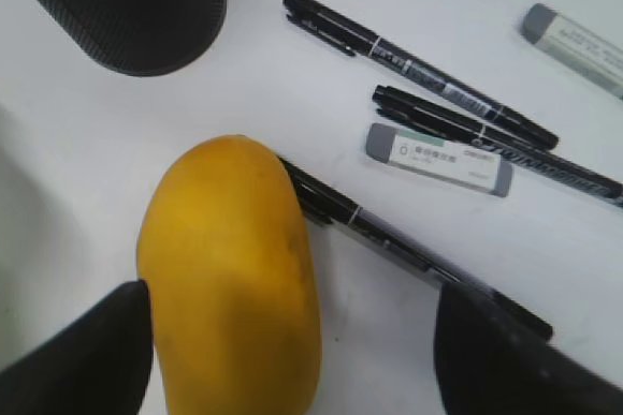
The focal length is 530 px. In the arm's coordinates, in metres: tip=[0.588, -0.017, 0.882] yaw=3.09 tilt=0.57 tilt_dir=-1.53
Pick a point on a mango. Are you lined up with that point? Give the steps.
Mango: pixel (231, 295)
Where the gripper would land: (300, 311)
Error right in the picture ≈ -0.018 m
Error up in the picture ≈ 0.008 m
Picture right, in the arm's axes = (cos(yaw), sin(yaw)) = (cos(3.09), sin(3.09)) = (-0.999, 0.052)
Picture up, in the arm's axes = (-sin(yaw), cos(yaw)) = (-0.052, -0.999)
Move = error right · picture right + error up · picture up = -0.018 · (-0.999, 0.052) + 0.008 · (-0.052, -0.999) = (0.018, -0.009) m
Goal = tip + move = (0.588, -0.017) + (0.018, -0.009) = (0.606, -0.026) m
Length of the move = √(0.018² + (-0.009)²) = 0.02012 m
Lined up (within 0.02 m)? 0.02012 ≥ 0.02, so no
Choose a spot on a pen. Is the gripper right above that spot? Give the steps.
Pen: pixel (408, 251)
Where the gripper would land: (300, 311)
Error right in the picture ≈ 0.046 m
Error up in the picture ≈ 0.025 m
Picture right, in the arm's axes = (cos(yaw), sin(yaw)) = (cos(3.09), sin(3.09)) = (-0.999, 0.052)
Picture up, in the arm's axes = (-sin(yaw), cos(yaw)) = (-0.052, -0.999)
Move = error right · picture right + error up · picture up = 0.046 · (-0.999, 0.052) + 0.025 · (-0.052, -0.999) = (-0.047, -0.023) m
Goal = tip + move = (0.588, -0.017) + (-0.047, -0.023) = (0.541, -0.040) m
Length of the move = √((-0.047)² + (-0.023)²) = 0.052 m
Lined up (within 0.02 m)? 0.052 ≥ 0.02, so no
